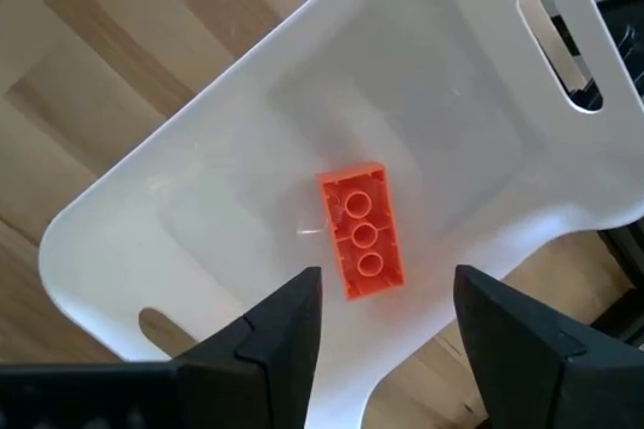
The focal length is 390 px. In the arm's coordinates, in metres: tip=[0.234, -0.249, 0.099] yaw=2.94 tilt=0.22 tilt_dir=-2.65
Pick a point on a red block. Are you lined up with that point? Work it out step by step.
Red block: at (363, 230)
Where the gripper would land: (349, 217)
Gap right in the image ≈ 0.008 m
Gap up in the image ≈ -0.008 m
Image right, in the arm's axes = (cos(yaw), sin(yaw)) = (cos(2.94), sin(2.94)) = (-0.980, 0.200)
Image up, in the arm's axes = (-sin(yaw), cos(yaw)) = (-0.200, -0.980)
Move = gap right × image right + gap up × image up = 0.008 × (-0.980, 0.200) + (-0.008) × (-0.200, -0.980) = (-0.006, 0.009) m
Target = tip + move = (0.234, -0.249) + (-0.006, 0.009) = (0.228, -0.240) m
Length of the move = √((-0.006)² + 0.009²) = 0.011 m
Lined up (within 0.02 m)? 0.011 < 0.02, so yes
